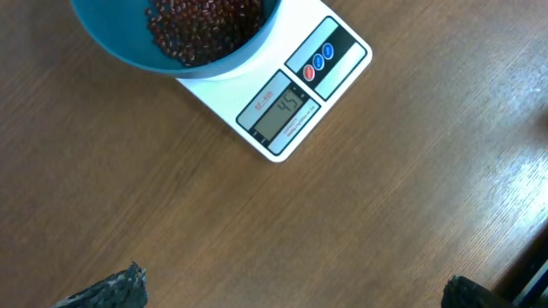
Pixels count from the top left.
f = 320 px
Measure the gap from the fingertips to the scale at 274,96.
~24.8 centimeters
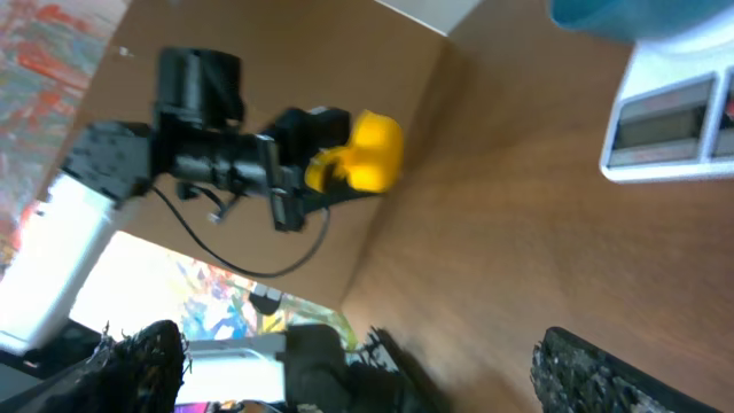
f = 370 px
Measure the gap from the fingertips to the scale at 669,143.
~26.3 centimeters
